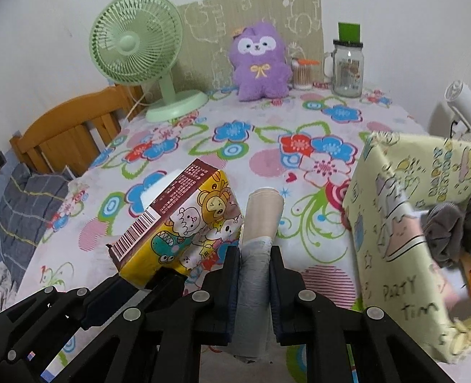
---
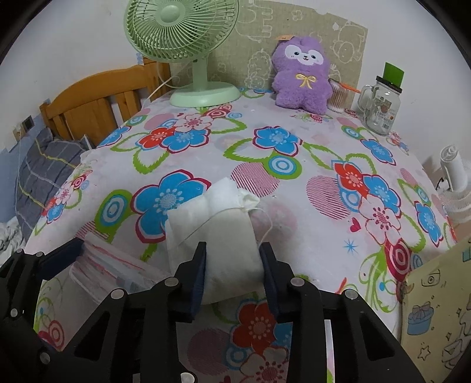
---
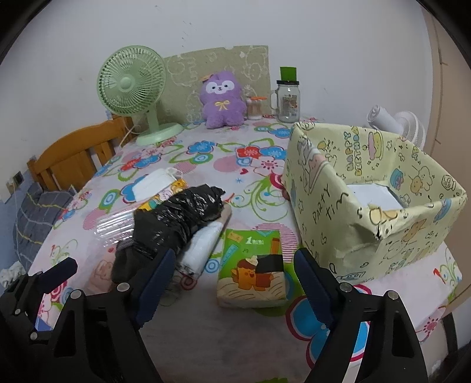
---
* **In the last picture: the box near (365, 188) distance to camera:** 21.8 cm
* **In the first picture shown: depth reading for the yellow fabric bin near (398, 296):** 8.2 cm
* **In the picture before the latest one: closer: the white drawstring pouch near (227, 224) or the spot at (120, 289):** The spot at (120, 289)
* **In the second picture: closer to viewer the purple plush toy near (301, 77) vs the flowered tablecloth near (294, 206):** The flowered tablecloth
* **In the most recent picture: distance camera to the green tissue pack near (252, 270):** 13.8 cm
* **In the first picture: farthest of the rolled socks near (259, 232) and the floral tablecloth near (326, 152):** The floral tablecloth
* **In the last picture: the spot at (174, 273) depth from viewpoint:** 16.8 cm
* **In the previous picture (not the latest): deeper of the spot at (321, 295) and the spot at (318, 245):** The spot at (318, 245)
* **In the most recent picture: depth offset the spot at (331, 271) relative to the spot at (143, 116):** -50.0 cm
